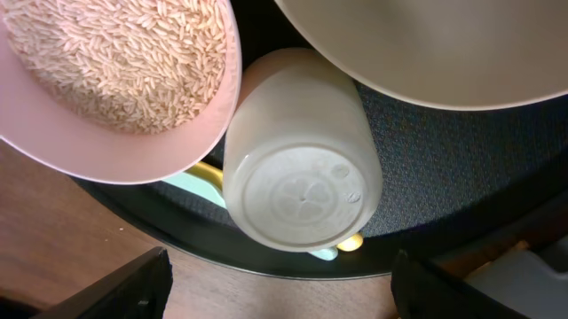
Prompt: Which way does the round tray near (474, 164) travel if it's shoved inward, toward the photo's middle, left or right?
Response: Left

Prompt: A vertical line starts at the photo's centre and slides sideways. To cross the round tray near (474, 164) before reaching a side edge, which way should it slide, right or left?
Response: Right

